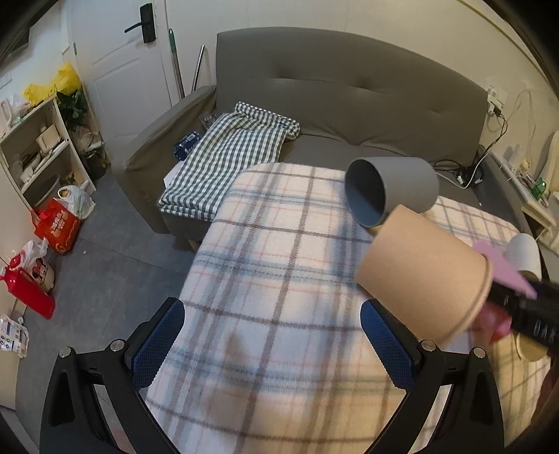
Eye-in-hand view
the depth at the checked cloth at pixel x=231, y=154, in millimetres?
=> 586
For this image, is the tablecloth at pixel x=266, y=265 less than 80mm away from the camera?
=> nope
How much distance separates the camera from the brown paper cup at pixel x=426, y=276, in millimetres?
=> 105
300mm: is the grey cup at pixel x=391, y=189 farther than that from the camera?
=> nope
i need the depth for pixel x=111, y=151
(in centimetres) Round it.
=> 125
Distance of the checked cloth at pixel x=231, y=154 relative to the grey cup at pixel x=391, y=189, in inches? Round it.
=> 20
